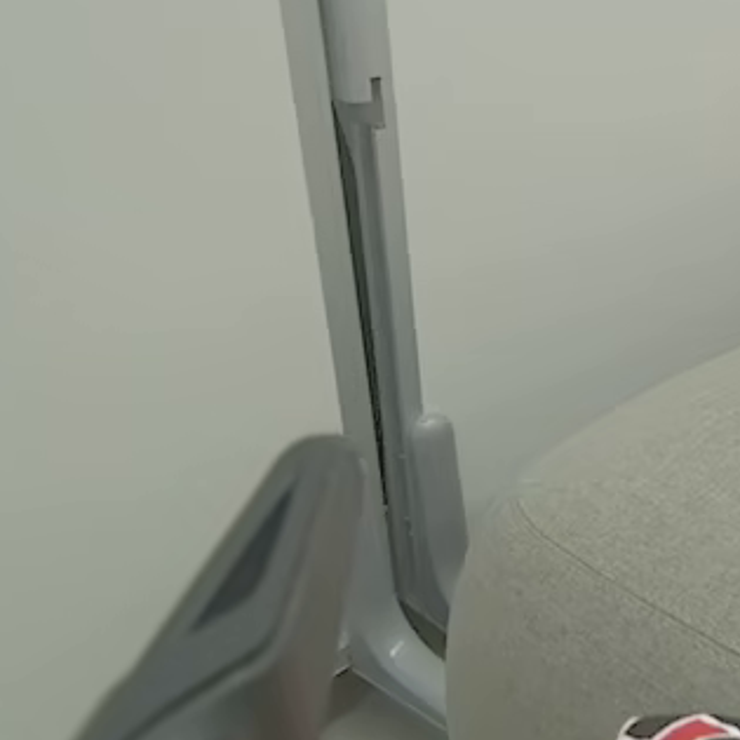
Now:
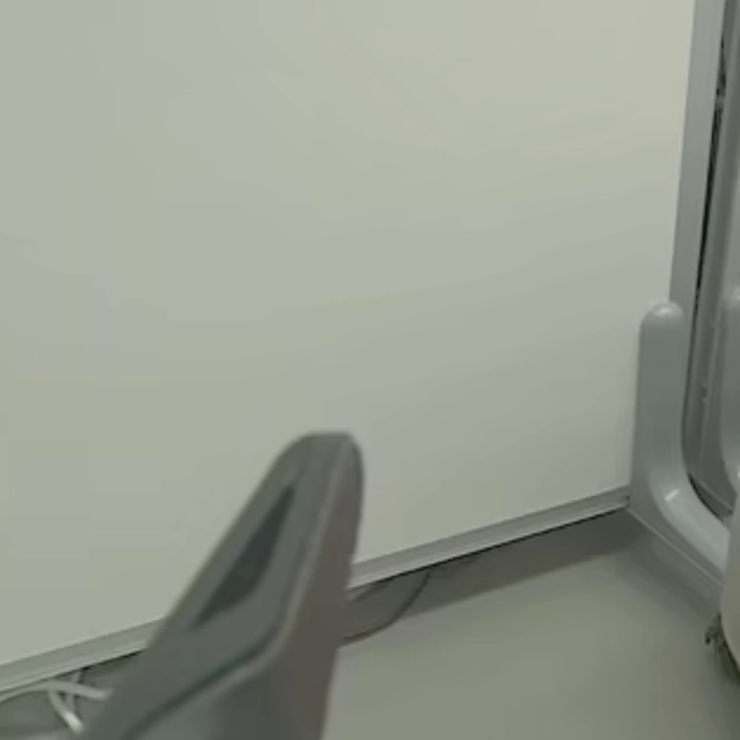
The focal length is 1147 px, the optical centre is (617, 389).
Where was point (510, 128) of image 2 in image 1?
[114, 324]
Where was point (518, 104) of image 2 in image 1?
[116, 298]
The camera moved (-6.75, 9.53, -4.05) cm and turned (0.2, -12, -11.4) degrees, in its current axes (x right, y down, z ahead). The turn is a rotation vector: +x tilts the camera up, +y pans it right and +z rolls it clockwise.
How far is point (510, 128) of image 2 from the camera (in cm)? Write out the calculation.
In image 1: (114, 324)
Lens distortion: small
Without the rotation = (114, 324) rotated by (-0.2, 12, 11.4) degrees = (399, 263)
Disparity in y = 263 - 128 = 135 px
Pixels from centre = 263 - 389 = -126 px
Depth = (focal length * move down - pixels from centre * move ahead) / disparity = (1147 * 9.53 - (-126) * (-4.05)) / 135 = (10930.91 - 510.3) / 135 = 10420.61 / 135 = 77.2 cm
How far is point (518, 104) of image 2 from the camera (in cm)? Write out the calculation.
In image 1: (116, 298)
Lens distortion: small
Without the rotation = (116, 298) rotated by (-0.2, 12, 11.4) degrees = (405, 239)
Disparity in y = 239 - 104 = 135 px
Pixels from centre = 239 - 389 = -150 px
Depth = (focal length * move down - pixels from centre * move ahead) / disparity = (1147 * 9.53 - (-150) * (-4.05)) / 135 = (10930.91 - 607.5) / 135 = 10323.41 / 135 = 76.5 cm
